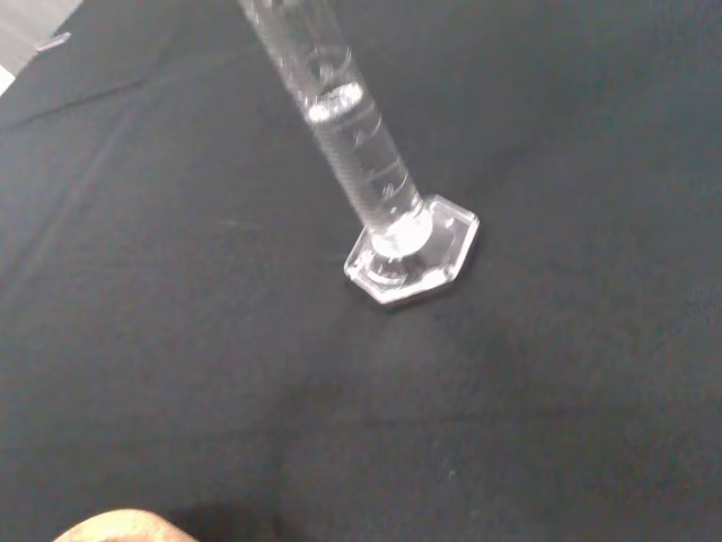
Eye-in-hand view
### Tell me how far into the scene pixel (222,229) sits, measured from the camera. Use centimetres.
around 38 centimetres

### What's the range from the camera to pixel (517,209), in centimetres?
around 30 centimetres

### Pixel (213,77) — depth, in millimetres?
around 530 millimetres

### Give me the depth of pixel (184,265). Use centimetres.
around 37 centimetres

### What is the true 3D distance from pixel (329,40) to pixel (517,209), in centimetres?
around 11 centimetres

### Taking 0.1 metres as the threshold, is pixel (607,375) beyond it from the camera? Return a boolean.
true

